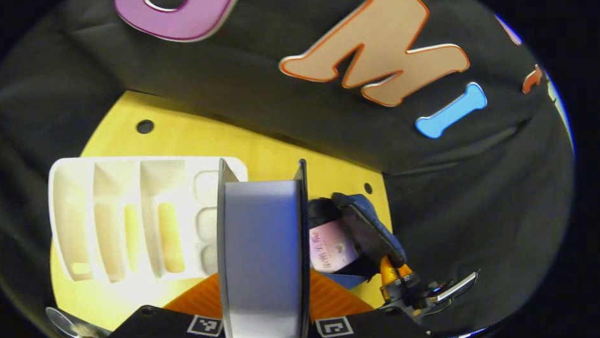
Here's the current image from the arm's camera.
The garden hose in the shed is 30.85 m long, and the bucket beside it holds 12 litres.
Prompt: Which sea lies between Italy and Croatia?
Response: The Adriatic Sea lies between Italy and Croatia.

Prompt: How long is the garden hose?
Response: 30.85 m

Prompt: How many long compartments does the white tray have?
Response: Three

Prompt: Taking 580 mm as the threshold, is the point at pixel (x=129, y=221) beyond it from the camera? (yes/no)
Response: No

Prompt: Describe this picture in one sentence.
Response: A gripper holds an upright, dark-sided object with a pale middle over a yellow surface with a white divided tray and other items, surrounded by black fabric with colourful letters on it.

Prompt: How far is the spot at pixel (x=151, y=100) from me, looking through this camera?
Response: 524 mm

